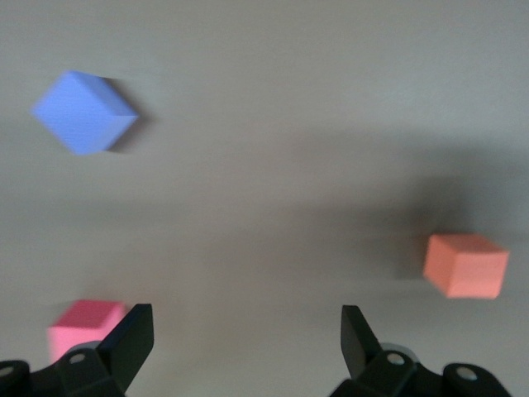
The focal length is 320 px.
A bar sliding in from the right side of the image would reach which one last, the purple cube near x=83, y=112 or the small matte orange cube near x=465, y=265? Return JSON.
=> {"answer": "the purple cube"}
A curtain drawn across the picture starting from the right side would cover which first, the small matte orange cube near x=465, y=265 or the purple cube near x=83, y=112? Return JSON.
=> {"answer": "the small matte orange cube"}
